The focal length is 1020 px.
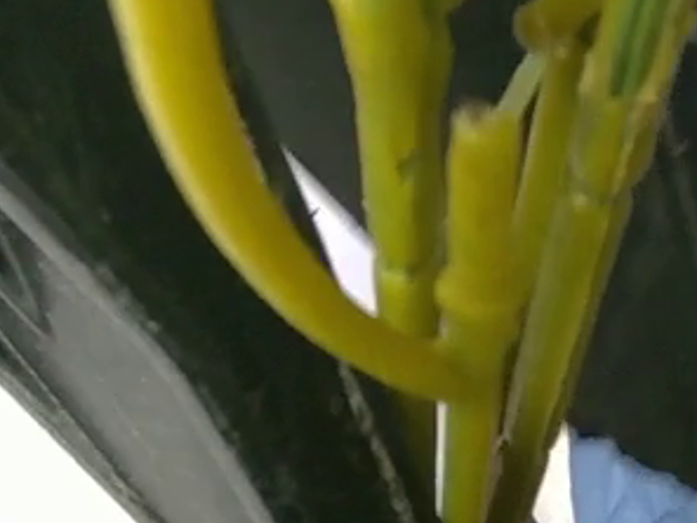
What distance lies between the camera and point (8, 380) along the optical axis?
81 millimetres

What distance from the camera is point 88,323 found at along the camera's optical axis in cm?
6.2

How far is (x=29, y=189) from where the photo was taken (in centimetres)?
5.0

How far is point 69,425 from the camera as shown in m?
0.078

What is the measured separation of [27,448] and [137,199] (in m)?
0.644

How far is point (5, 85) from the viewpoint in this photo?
49 millimetres

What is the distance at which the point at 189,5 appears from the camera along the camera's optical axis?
0.050 metres

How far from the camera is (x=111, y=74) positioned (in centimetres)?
5.1

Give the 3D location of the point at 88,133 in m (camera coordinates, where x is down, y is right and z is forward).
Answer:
(-0.006, -0.012, 0.051)

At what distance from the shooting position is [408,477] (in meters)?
0.065

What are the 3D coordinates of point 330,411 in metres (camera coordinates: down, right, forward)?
(0.009, -0.001, 0.059)

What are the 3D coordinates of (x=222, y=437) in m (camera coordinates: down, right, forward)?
(0.010, -0.007, 0.057)

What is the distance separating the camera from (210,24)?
50 mm

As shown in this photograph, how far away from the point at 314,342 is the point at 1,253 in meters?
0.023
